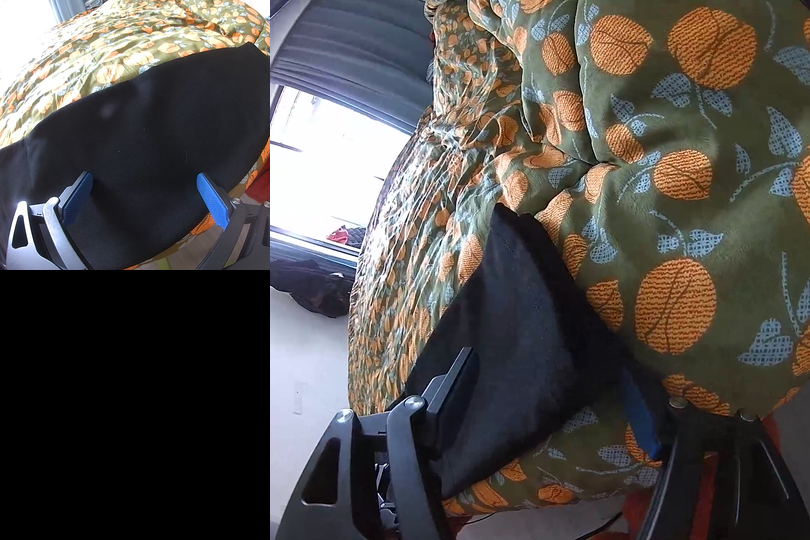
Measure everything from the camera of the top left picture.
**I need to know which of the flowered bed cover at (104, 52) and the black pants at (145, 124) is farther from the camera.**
Farther: the flowered bed cover

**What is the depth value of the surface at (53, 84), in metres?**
0.209 m from the camera.

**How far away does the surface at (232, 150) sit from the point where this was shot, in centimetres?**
About 9.8 cm.

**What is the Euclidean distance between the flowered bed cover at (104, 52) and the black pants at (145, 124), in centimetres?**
Around 22.7 cm, point to point.

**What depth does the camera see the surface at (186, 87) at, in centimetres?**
Roughly 12.9 cm from the viewpoint.

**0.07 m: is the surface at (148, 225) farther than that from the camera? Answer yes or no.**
yes

